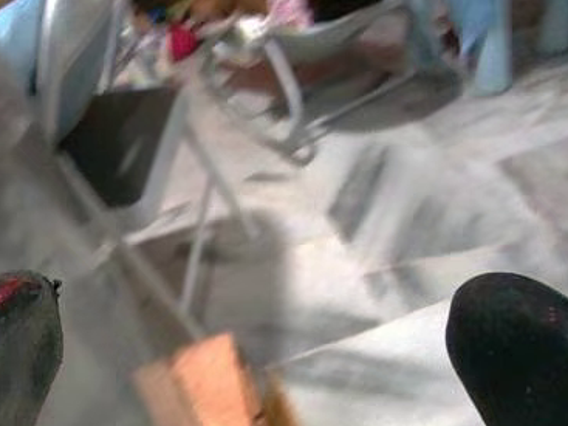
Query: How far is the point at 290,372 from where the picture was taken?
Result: About 1.015m from the camera.
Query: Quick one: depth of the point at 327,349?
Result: I'd say 1.041m.
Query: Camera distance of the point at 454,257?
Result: Around 1.162m.
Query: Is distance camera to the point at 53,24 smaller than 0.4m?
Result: no
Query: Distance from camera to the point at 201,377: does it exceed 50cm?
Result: yes
